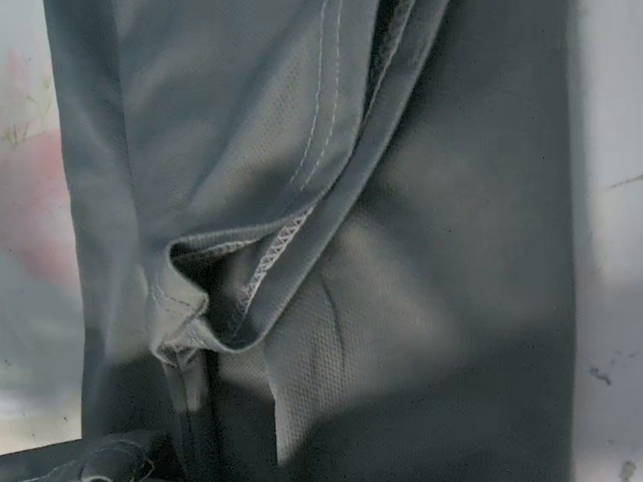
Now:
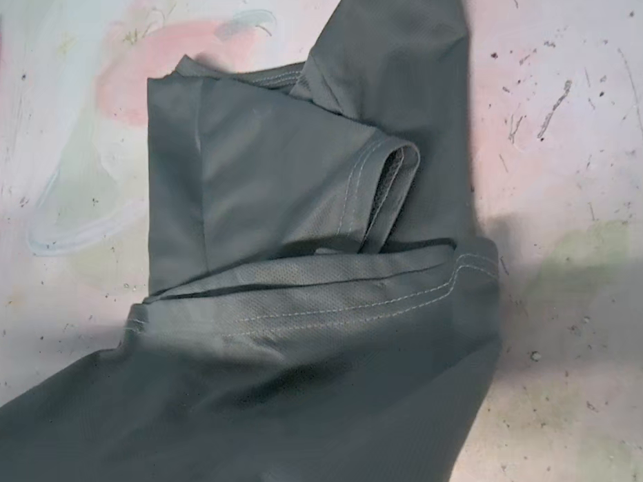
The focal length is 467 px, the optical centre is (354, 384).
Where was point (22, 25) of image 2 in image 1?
out of view
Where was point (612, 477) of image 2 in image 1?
out of view
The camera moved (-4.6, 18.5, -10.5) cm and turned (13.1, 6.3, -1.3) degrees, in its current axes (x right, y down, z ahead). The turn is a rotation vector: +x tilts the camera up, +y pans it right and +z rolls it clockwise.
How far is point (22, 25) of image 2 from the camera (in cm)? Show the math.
Same point in image 1: out of view, so can't triangulate
Depth ≈ 45.2 cm
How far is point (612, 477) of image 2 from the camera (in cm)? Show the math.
Same point in image 1: out of view, so can't triangulate
Depth ≈ 19.9 cm
